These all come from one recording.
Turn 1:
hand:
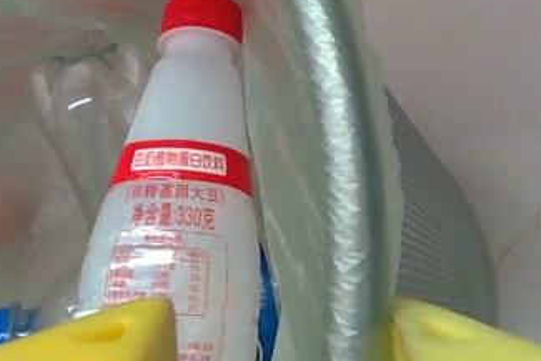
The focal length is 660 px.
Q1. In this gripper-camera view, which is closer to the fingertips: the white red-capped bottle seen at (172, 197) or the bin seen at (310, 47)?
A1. The bin

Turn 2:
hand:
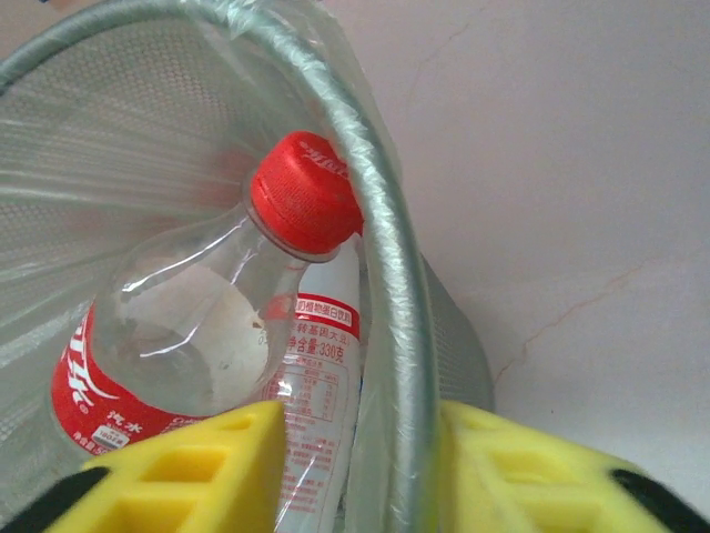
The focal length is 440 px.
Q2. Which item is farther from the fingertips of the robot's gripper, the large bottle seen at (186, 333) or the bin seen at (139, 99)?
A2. The bin

